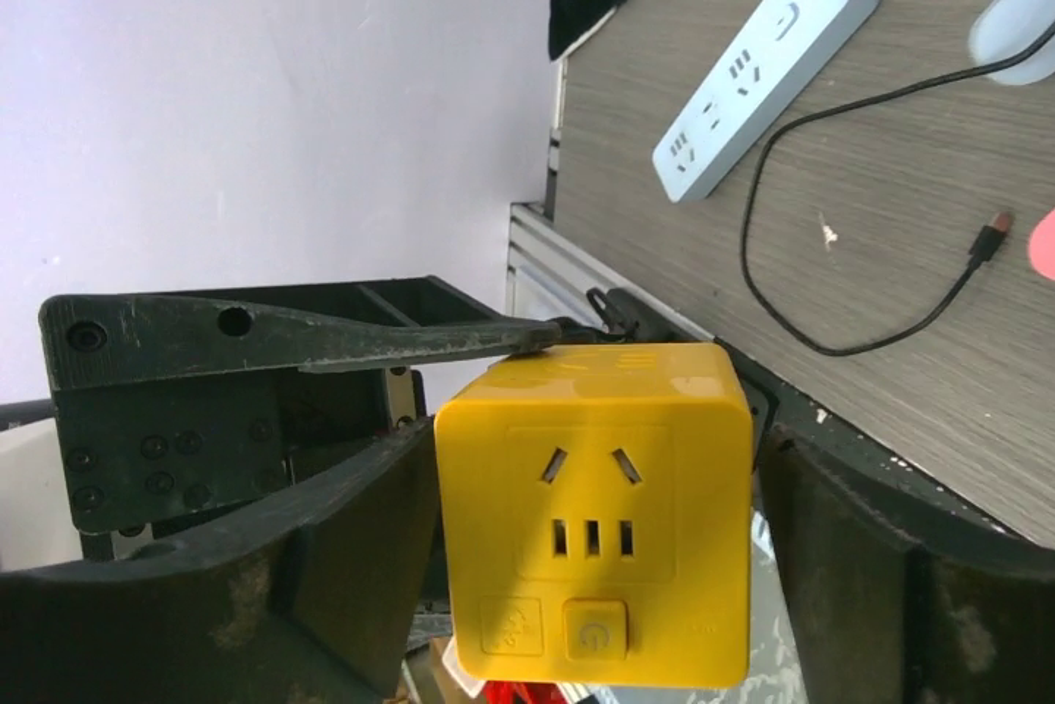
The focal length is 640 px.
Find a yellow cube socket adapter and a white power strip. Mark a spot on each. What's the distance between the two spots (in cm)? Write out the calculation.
Yellow cube socket adapter: at (592, 439), depth ≈ 11.5 cm
White power strip: at (796, 30), depth ≈ 32.9 cm
Difference in the image plane ≈ 21.1 cm
Depth difference = 32.9 - 11.5 = 21.4 cm
Total distance = sqrt(difference in the image plane^2 + depth difference^2) = sqrt(21.1^2 + 21.4^2) = 30.1 cm
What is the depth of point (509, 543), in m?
0.120
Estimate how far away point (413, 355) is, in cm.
15.5
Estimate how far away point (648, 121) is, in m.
0.487
